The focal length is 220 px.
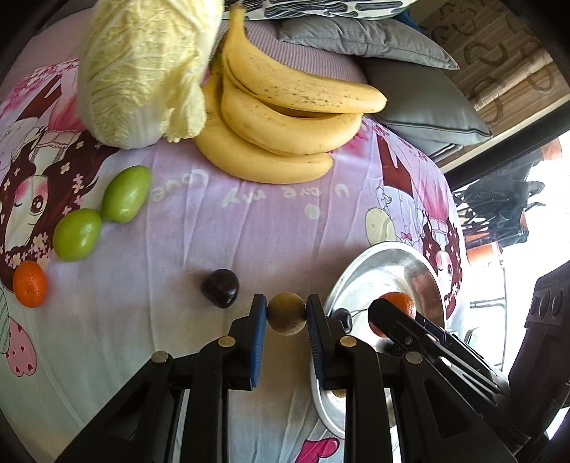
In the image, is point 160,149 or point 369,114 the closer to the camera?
point 160,149

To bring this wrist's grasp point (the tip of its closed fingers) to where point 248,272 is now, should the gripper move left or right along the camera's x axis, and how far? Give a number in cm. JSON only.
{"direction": "left", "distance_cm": 3.1}

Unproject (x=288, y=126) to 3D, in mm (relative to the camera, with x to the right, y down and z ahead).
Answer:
(4, -103, 171)

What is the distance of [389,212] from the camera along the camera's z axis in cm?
28.4

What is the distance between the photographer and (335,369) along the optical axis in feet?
0.227

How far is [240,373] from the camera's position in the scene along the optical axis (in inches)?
2.66

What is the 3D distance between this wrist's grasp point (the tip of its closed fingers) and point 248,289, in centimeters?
6.1

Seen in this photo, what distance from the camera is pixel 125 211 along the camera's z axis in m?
0.138

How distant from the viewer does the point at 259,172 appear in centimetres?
20.2

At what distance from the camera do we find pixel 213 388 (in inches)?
2.19

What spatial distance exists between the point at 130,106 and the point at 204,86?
7.5 cm

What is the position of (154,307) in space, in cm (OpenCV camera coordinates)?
(-10.5, 5.0, 14.9)

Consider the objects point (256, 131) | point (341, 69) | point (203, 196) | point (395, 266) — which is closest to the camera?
point (256, 131)

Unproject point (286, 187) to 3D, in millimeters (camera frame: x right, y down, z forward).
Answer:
(3, -61, 229)

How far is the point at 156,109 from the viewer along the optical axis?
0.114m

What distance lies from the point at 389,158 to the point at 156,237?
36.6 centimetres

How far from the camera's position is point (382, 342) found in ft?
0.749

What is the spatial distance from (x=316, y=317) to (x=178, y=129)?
142mm

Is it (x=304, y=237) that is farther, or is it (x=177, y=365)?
(x=304, y=237)

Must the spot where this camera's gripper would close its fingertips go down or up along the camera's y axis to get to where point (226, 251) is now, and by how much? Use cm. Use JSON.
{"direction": "up", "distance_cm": 2.9}

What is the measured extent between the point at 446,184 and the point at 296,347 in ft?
1.736

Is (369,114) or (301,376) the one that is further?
(369,114)

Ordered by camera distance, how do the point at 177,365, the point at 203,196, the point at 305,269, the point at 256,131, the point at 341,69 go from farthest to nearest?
1. the point at 341,69
2. the point at 305,269
3. the point at 203,196
4. the point at 256,131
5. the point at 177,365

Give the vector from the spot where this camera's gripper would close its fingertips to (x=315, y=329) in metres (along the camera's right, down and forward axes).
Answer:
(0.014, 0.003, -0.039)

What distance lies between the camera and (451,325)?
0.302 metres

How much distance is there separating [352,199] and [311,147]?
9.8 cm

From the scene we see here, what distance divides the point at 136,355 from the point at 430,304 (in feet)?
1.168
